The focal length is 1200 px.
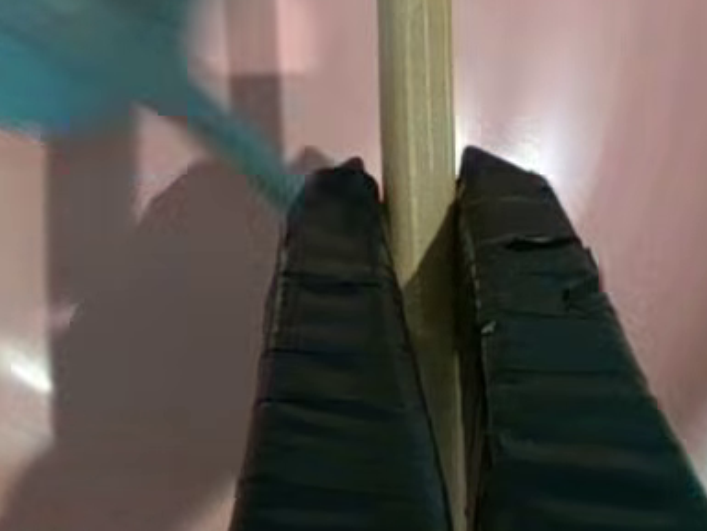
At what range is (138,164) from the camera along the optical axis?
17.5cm

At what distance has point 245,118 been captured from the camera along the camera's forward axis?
17.5cm

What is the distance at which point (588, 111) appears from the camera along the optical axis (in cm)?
17.6

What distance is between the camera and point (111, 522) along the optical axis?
0.567 feet

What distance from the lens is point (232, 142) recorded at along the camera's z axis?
17.5 cm

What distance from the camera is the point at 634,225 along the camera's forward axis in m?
0.174

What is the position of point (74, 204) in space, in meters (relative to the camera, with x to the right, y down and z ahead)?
(-0.042, -0.009, 0.174)

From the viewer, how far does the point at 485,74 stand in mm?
178

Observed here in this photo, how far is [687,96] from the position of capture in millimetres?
172

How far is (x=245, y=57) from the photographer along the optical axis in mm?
175
